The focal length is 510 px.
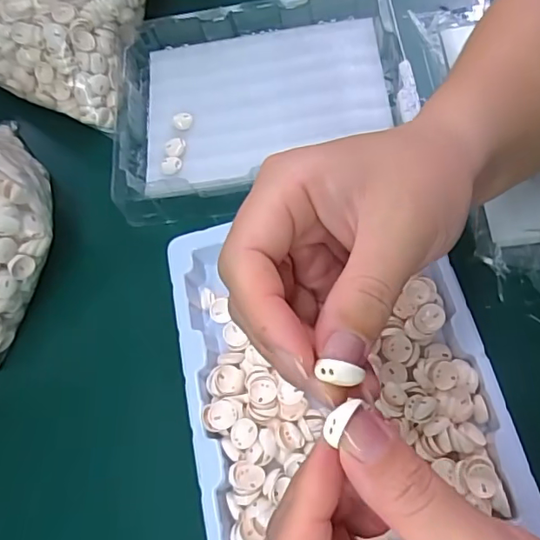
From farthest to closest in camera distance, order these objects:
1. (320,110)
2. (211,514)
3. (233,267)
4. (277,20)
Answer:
1. (277,20)
2. (320,110)
3. (211,514)
4. (233,267)

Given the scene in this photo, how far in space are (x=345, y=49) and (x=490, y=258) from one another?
204 millimetres

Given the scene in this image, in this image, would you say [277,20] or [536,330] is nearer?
[536,330]

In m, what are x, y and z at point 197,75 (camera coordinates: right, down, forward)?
(-0.055, -0.158, 0.420)

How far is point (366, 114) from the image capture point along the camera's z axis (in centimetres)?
37.3

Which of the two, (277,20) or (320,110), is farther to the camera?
(277,20)

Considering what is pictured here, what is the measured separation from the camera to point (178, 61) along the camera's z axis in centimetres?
43.1

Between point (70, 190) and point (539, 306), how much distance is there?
356mm

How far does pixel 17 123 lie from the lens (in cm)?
45.2

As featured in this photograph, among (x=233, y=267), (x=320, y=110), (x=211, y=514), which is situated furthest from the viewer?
(x=320, y=110)

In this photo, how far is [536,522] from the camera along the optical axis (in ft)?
0.79

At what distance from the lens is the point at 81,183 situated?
426mm

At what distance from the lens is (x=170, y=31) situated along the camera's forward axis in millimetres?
431

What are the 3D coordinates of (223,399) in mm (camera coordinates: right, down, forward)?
(-24, 74, 303)

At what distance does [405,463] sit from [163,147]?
12.28 inches

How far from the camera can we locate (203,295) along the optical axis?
1.124 ft

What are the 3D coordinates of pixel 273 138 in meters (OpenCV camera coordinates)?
(0.005, -0.098, 0.380)

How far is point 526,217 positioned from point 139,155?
287 mm

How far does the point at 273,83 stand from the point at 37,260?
8.35 inches

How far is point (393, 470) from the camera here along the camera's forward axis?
144mm

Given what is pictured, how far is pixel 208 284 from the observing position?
1.137 feet

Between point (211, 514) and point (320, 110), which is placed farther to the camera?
point (320, 110)

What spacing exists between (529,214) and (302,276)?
8.21 inches
